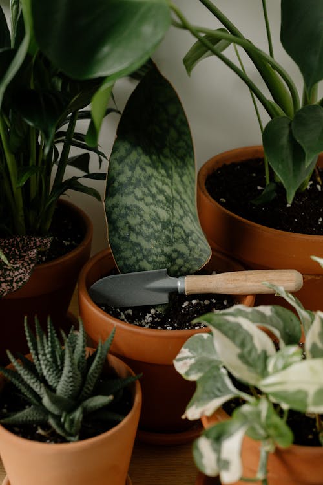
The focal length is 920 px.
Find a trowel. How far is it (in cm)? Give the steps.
Location: (187, 284)
Endpoints: (88, 290), (302, 279)
Apparent span = √((302 − 88)² + (290 − 279)²) = 214 px
True span ≈ 21.3 cm
Distance = focal length × true span / apparent span = 920 × 21.3 / 214 = 91.6 cm
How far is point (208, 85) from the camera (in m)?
1.104
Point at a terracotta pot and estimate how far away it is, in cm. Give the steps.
Location: (146, 353)
Endpoints: (101, 252), (185, 440)
Apparent span = √((185 − 101)² + (440 − 252)²) = 206 px
True span ≈ 20.1 cm
Distance = focal length × true span / apparent span = 920 × 20.1 / 206 = 89.8 cm
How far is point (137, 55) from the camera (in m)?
0.724
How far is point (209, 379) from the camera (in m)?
0.772
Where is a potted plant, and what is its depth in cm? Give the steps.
Location: (153, 244)
Endpoints: (153, 68), (153, 441)
Apparent span = 441 − 68 = 373 px
True span ≈ 36.4 cm
Distance = focal length × true span / apparent span = 920 × 36.4 / 373 = 89.8 cm
